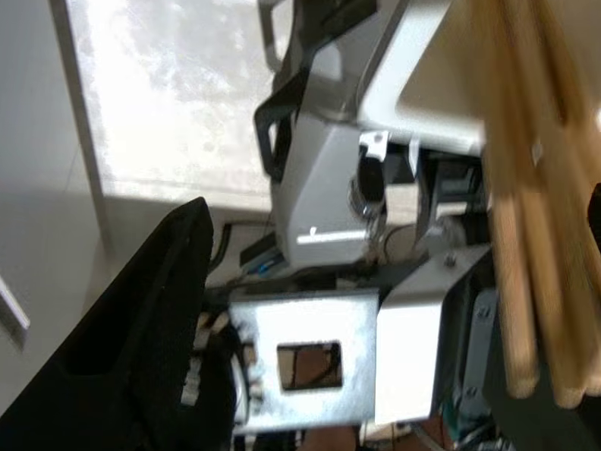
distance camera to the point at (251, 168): 1063 millimeters
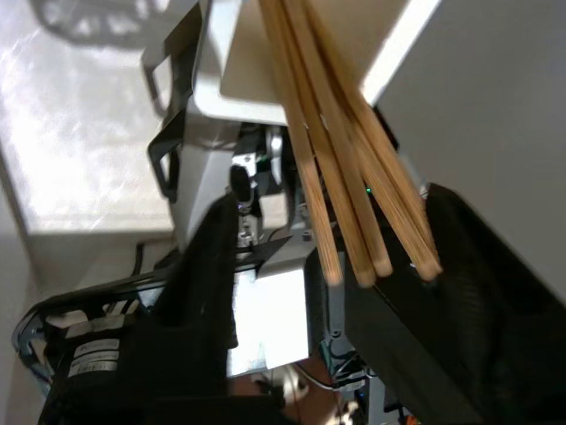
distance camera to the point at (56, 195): 959 millimeters
